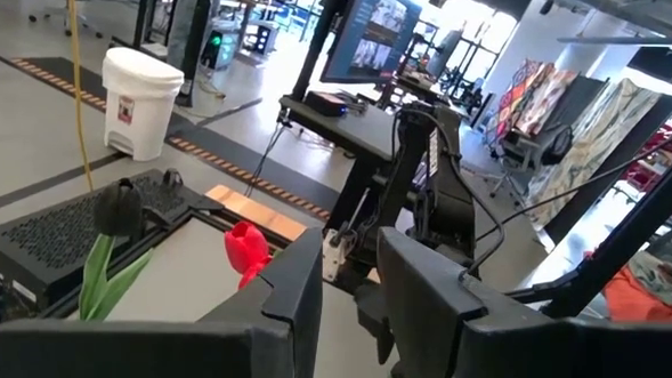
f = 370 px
the long leaf at (96, 266) left or right of hand:
left
approach-axis distance from the gripper tips to the long leaf at (96, 266):
156 mm
Wrist camera up/down from the gripper's centerline toward the long leaf at (96, 266):
down
